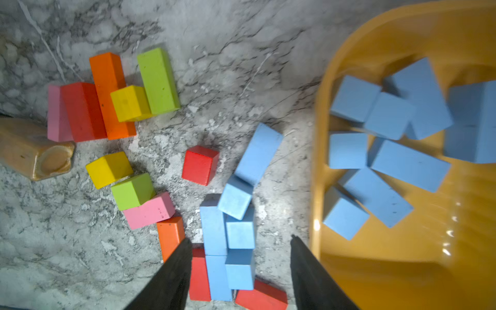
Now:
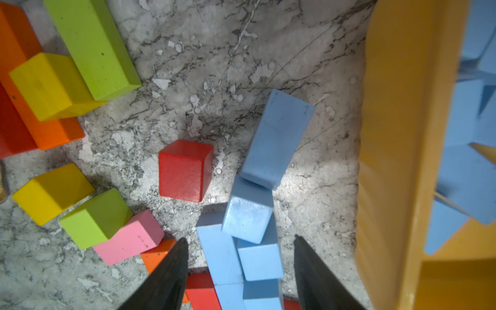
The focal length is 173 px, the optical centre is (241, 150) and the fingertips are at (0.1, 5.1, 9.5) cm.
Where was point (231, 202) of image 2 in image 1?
[226, 188]
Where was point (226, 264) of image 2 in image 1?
[216, 239]
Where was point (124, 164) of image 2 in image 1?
[158, 157]
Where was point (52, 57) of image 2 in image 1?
[136, 88]
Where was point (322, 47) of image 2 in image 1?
[292, 102]
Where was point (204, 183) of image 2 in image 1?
[210, 174]
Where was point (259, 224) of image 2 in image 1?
[242, 205]
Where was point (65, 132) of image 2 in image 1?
[127, 130]
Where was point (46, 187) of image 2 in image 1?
[109, 163]
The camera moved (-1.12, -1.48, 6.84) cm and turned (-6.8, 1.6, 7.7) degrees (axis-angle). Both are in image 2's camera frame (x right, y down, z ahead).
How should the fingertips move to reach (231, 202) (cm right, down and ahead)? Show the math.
Same point in image 1: (226, 188)
Lens distortion: small
Corrected for the turn = (226, 188) rotated by (6.8, -1.6, -7.7) degrees = (225, 169)
Shift in y = 169 − 202 = -33 px
Pixels from centre = 169 − 150 = 19 px
Depth = (focal length × move down − pixels from centre × move ahead) ÷ shift = (173 × (-1.48) − 19 × 6.84) ÷ (-33) = (-256.04 − 129.96) ÷ (-33) = -386 ÷ (-33) = 11.7 cm
Right of the camera ≈ -0.7 cm
Down from the camera ≈ 3.3 cm
Offset = (right, down, depth) − fingertips = (-0.7, 3.3, 11.7) − (0.1, 5.1, 9.5) = (-0.8, -1.8, 2.2) cm
Would closing now pinch that exact spot? no
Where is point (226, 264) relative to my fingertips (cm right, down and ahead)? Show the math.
Same point in image 1: (216, 239)
Lens distortion: small
Corrected for the turn = (216, 239) rotated by (6.8, -1.6, -7.7) degrees = (223, 217)
Shift in y = 217 − 264 = -47 px
Pixels from centre = 217 − 150 = 67 px
Depth = (focal length × move down − pixels from centre × move ahead) ÷ shift = (173 × (-1.48) − 67 × 6.84) ÷ (-47) = (-256.04 − 458.28) ÷ (-47) = -714.32 ÷ (-47) = 15.2 cm
Right of the camera ≈ -1.3 cm
Down from the camera ≈ 9.4 cm
Offset = (right, down, depth) − fingertips = (-1.3, 9.4, 15.2) − (0.1, 5.1, 9.5) = (-1.4, 4.3, 5.7) cm
Would closing now pinch that exact spot? no
